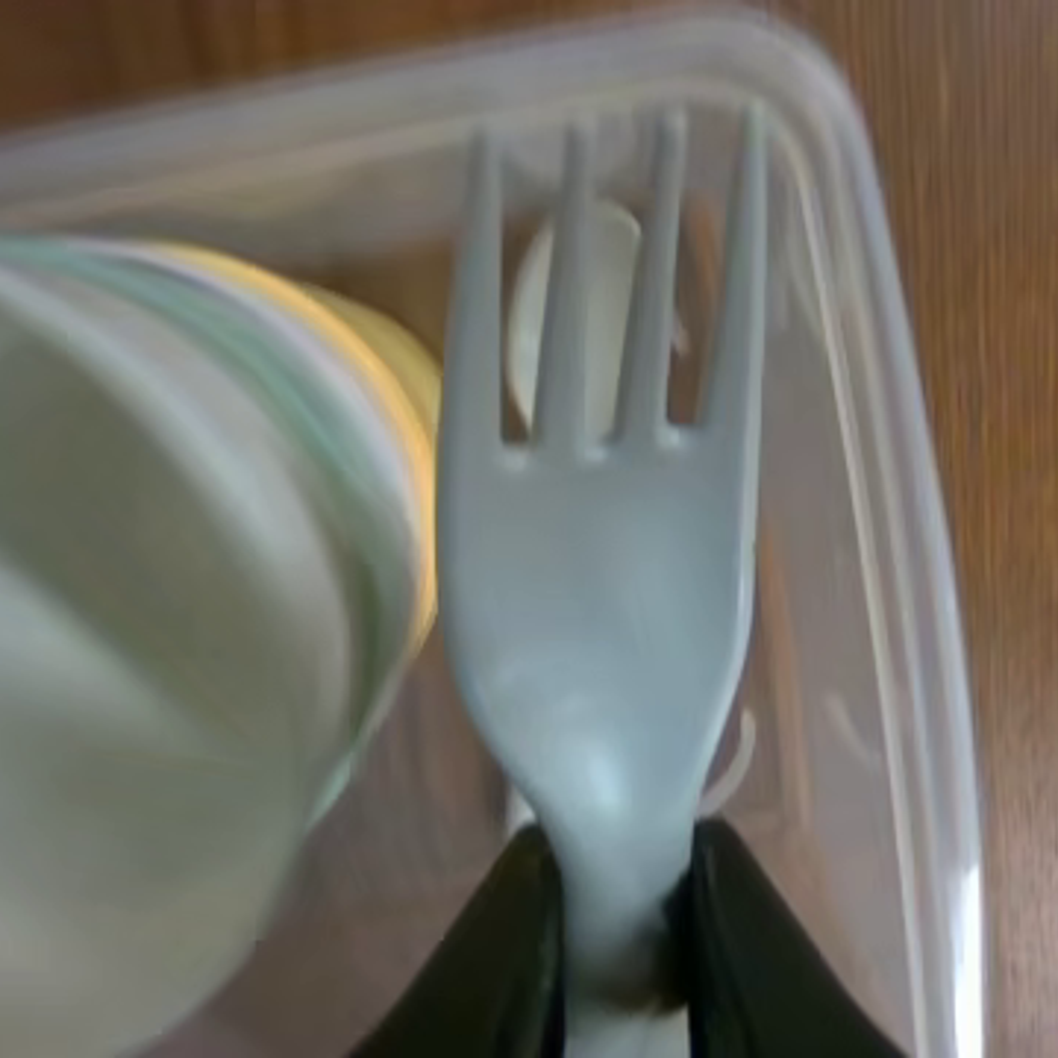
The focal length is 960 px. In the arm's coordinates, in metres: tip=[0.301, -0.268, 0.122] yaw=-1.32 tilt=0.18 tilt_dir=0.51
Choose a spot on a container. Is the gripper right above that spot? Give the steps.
Container: pixel (877, 847)
Spot straight below the gripper: (627, 870)
Offset right in the picture ≈ 0.059 m
Offset up in the picture ≈ -0.087 m (measured parallel to the ground, though from here the point appears above the landing spot)
Picture right, in the arm's axes = (cos(yaw), sin(yaw)) = (cos(-1.32), sin(-1.32)) = (0.248, -0.969)
Picture up, in the arm's axes = (-sin(yaw), cos(yaw)) = (0.969, 0.248)
Move = offset right × picture right + offset up × picture up = 0.059 × (0.248, -0.969) + (-0.087) × (0.969, 0.248) = (-0.070, -0.079) m
Target = tip + move = (0.301, -0.268) + (-0.070, -0.079) = (0.231, -0.347) m
Length of the move = √((-0.070)² + (-0.079)²) = 0.106 m
Lined up (within 0.02 m)? 0.106 ≥ 0.02, so no
